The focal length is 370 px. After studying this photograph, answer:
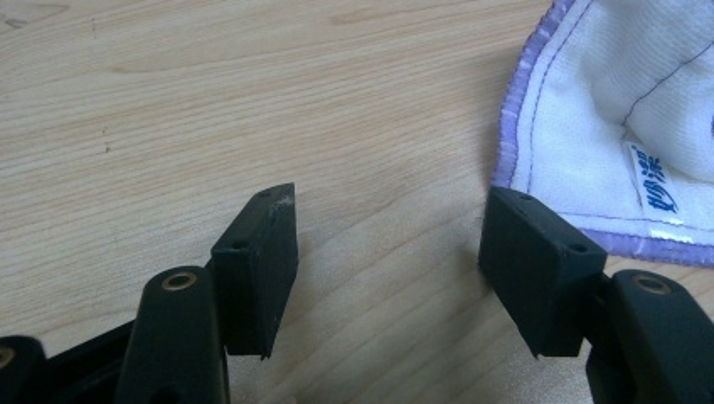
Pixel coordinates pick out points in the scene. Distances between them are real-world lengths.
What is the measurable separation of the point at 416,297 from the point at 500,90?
8.9 cm

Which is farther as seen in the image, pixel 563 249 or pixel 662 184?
pixel 662 184

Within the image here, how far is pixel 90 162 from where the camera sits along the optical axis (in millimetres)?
124

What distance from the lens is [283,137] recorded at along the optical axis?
0.129 metres

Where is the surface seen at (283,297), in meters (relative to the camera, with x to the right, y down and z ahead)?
(-0.017, 0.022, 0.085)

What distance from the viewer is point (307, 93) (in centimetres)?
14.0

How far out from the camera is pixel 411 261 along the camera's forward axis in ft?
0.351

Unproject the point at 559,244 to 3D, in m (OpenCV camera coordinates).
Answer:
(0.036, 0.008, 0.065)

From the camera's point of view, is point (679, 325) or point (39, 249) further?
point (39, 249)

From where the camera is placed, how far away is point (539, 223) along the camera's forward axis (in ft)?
0.237

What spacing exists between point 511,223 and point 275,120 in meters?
0.090

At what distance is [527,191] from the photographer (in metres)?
0.114

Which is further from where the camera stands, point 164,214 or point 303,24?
point 303,24

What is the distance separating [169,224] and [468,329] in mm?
93

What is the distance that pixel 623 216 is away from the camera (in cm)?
10.9

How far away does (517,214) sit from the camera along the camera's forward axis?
7.7 centimetres

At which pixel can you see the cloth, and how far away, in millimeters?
(607,118), 123 millimeters

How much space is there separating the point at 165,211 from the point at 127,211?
12 millimetres
